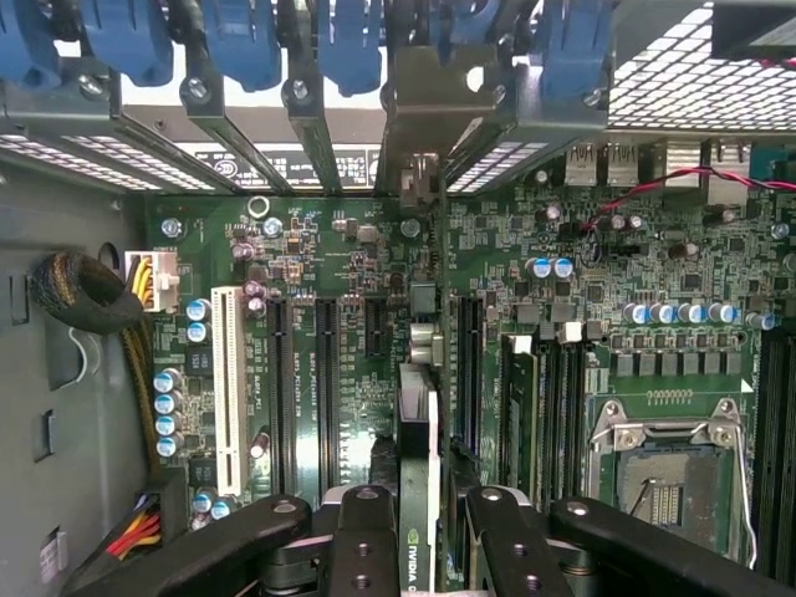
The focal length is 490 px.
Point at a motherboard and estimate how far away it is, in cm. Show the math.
Position in the image: (590, 351)
Opposite edges: (155, 401), (760, 365)
Span in the image = sqrt((760 - 155)**2 + (401 - 365)**2) = 606 px
Physical span ~ 27.2 cm
Distance from the camera = focal length * physical span / span in the image = 490 * 27.2 / 606 = 22.0 cm
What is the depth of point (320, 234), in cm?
20.9
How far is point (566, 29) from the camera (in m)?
0.088
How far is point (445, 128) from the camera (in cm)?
11.4
